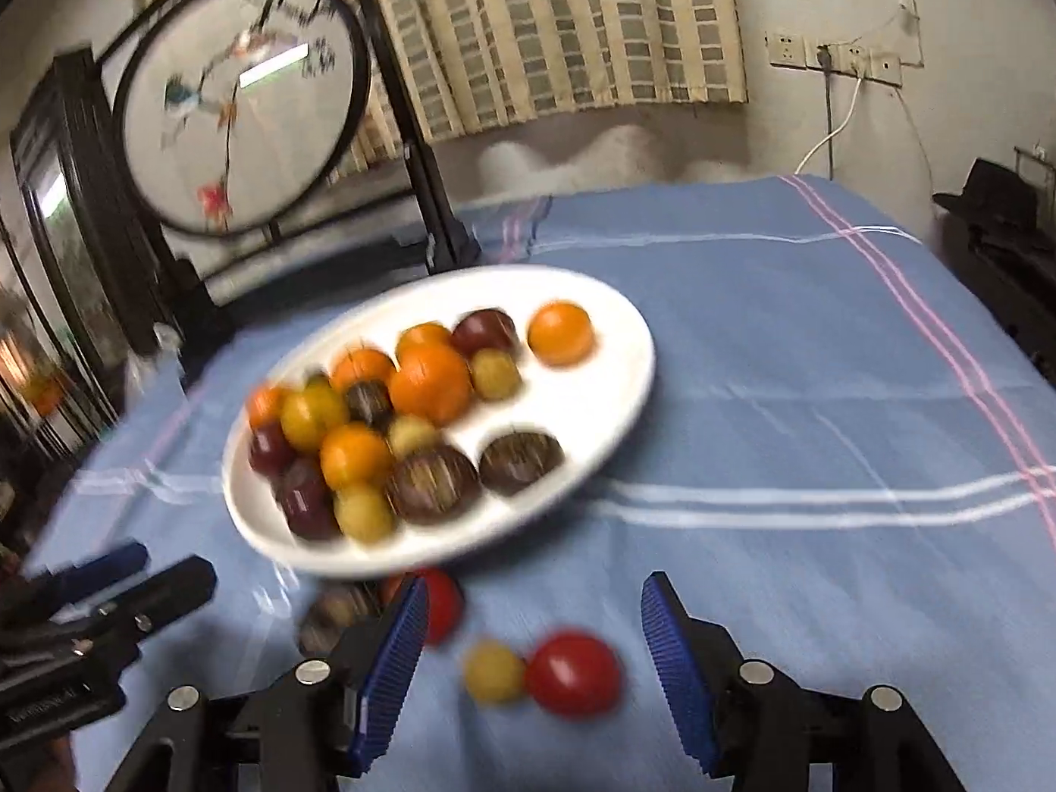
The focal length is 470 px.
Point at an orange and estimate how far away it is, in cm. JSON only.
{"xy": [557, 336], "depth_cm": 25.3}
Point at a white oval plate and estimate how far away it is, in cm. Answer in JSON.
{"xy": [591, 404], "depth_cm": 23.9}
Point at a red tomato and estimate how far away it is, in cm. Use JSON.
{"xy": [574, 674], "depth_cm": 13.0}
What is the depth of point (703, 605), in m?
0.159
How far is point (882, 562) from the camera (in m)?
0.146
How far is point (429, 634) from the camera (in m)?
0.163
